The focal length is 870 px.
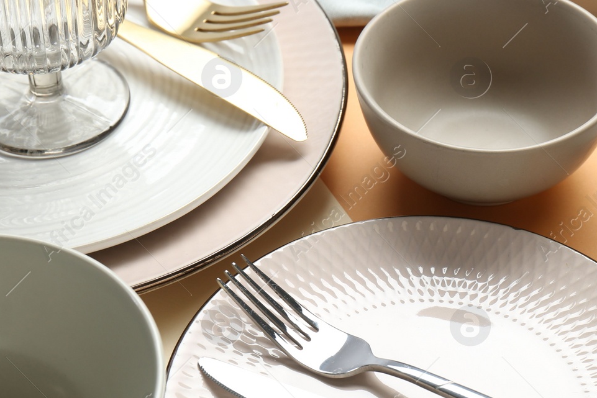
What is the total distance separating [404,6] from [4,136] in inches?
10.2

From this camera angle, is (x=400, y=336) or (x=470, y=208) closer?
(x=400, y=336)

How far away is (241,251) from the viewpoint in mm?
510

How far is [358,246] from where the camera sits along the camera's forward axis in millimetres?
474

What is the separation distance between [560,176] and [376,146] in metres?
0.14

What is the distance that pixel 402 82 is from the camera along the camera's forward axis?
0.57 metres

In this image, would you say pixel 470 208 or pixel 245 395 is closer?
pixel 245 395

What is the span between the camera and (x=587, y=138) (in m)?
0.47

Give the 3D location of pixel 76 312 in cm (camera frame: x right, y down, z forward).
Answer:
(-10, 5, 39)

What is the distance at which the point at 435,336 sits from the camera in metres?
0.44

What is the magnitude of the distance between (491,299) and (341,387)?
0.10 meters

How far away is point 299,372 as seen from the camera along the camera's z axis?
43 centimetres

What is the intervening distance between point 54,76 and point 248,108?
0.42 feet

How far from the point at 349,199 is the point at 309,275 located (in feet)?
0.30

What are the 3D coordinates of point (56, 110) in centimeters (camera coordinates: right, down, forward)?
(-15, -6, 56)

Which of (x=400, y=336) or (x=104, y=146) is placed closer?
(x=400, y=336)

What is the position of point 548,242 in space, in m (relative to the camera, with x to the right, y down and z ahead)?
(0.13, 0.02, 0.46)

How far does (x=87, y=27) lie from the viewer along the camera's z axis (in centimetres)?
52

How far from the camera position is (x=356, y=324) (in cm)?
45

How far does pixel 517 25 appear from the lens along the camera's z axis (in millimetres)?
567

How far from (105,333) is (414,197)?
9.1 inches
